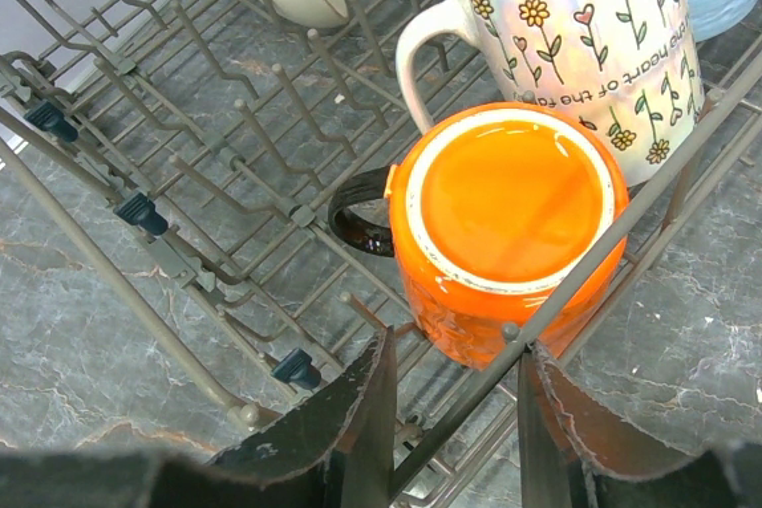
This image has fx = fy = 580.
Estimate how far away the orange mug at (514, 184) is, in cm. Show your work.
Real size ≈ 8.3 cm
Edge pixels: (404, 284), (580, 126)
Size in pixels = √((580 - 404)² + (284 - 126)²) = 237 px
Depth = focal length · real size / size in pixels = 580 · 8.3 / 237 = 20.3 cm
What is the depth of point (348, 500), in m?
0.071
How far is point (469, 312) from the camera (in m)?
0.185
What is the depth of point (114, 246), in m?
0.372
